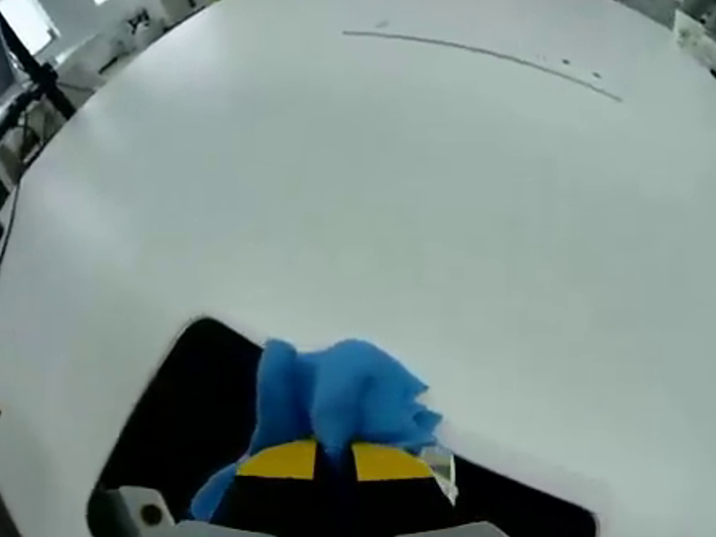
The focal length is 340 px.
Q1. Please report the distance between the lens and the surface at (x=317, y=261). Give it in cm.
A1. Approx. 17.4 centimeters.

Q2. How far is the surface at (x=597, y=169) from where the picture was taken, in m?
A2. Approx. 0.183 meters.

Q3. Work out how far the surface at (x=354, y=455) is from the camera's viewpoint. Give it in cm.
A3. Approx. 9.0 centimeters.

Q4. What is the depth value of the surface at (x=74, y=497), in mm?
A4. Approx. 117 millimeters.

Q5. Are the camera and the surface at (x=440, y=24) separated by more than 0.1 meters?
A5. Yes.

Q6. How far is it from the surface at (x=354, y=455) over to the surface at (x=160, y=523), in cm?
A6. Approx. 11.8 centimeters.

